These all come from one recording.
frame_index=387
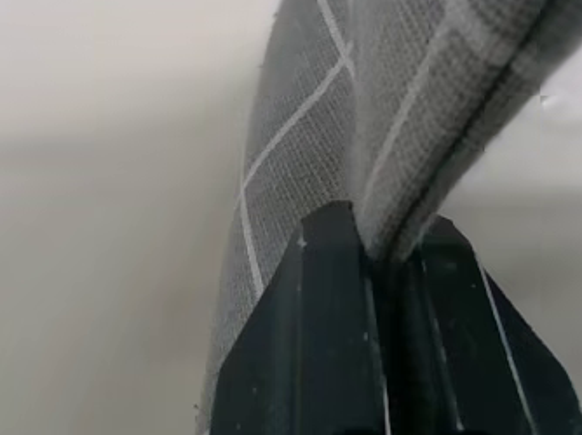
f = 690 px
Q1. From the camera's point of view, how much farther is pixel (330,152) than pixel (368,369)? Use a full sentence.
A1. The camera's distance to pixel (330,152) is greater than its distance to pixel (368,369) by 43mm.

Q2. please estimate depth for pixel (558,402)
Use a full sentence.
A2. Along the camera's viewing axis, pixel (558,402) is 61mm out.

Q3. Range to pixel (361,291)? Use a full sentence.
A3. The camera sees pixel (361,291) at a depth of 66mm.

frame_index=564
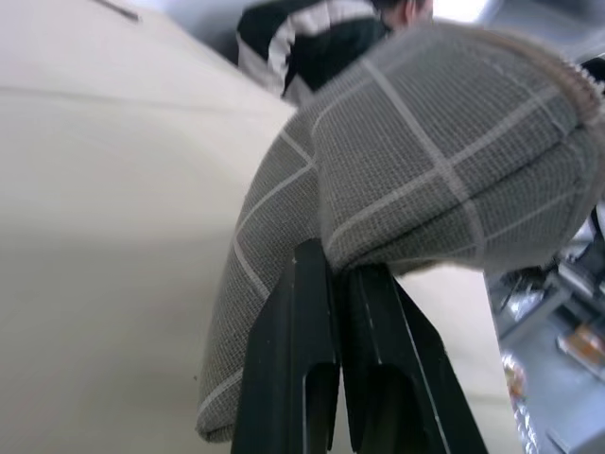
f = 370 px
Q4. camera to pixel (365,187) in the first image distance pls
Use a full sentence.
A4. Pixel (365,187) in the first image is at a depth of 75mm.

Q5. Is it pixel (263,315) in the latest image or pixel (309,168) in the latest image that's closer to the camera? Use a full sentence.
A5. Between pixel (309,168) in the latest image and pixel (263,315) in the latest image, the nearer to the camera turns out to be pixel (263,315) in the latest image.

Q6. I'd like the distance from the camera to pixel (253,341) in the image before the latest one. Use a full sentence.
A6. The camera's distance to pixel (253,341) in the image before the latest one comes out to 66mm.

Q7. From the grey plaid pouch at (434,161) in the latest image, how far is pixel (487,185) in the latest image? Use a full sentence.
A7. The vector from the grey plaid pouch at (434,161) in the latest image to pixel (487,185) in the latest image has a length of 11mm.

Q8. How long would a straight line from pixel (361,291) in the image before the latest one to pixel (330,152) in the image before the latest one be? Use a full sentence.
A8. The actual distance between pixel (361,291) in the image before the latest one and pixel (330,152) in the image before the latest one is close to 42mm.

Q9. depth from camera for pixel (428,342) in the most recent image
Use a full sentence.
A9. Relative to the camera, pixel (428,342) in the most recent image sits at a depth of 63mm.

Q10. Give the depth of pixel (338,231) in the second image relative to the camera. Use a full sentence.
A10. The depth of pixel (338,231) in the second image is 79mm.

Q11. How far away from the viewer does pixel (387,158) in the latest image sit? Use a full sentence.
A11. In camera coordinates, pixel (387,158) in the latest image has a depth of 82mm.

